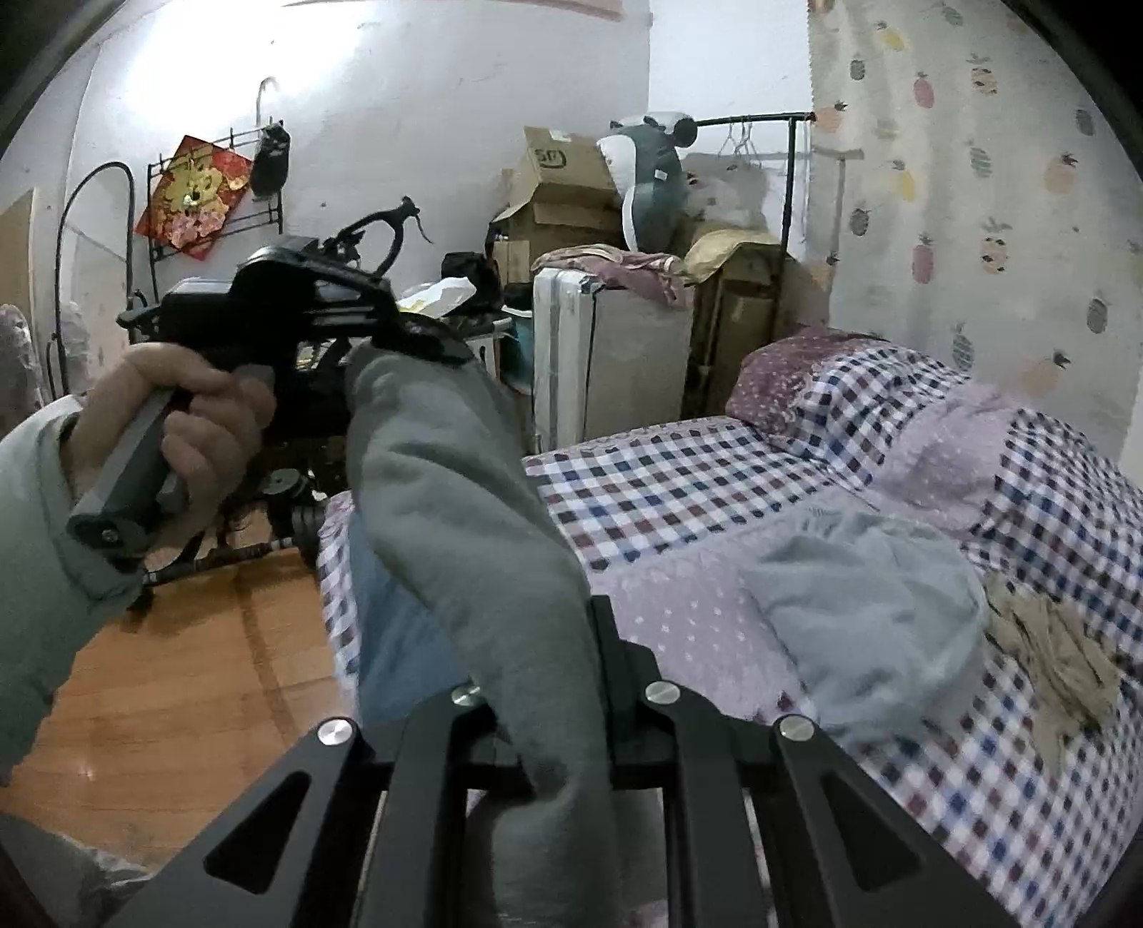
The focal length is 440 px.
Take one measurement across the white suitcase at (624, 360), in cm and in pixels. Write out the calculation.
Physical size ≈ 48.0 cm
Opposite edges: (534, 360), (687, 361)
Size in pixels = √((687 - 534)² + (361 - 360)²) = 153 px
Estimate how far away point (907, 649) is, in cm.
30.1
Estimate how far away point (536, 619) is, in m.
0.10
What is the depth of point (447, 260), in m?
1.46
